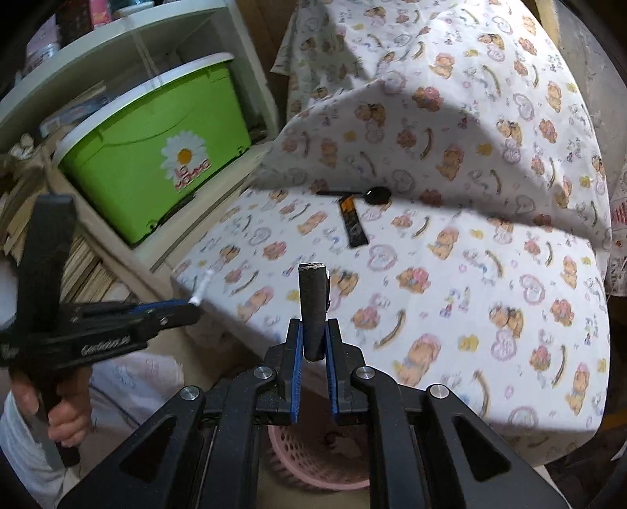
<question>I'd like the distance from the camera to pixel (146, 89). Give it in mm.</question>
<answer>266 mm</answer>
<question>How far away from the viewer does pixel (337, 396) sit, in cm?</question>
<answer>7 cm</answer>
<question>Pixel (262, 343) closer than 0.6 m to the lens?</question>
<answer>Yes</answer>
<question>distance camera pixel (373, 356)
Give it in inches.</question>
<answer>7 in</answer>
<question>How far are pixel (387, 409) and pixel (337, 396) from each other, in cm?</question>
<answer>2 cm</answer>
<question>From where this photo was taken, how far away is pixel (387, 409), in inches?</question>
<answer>2 in</answer>
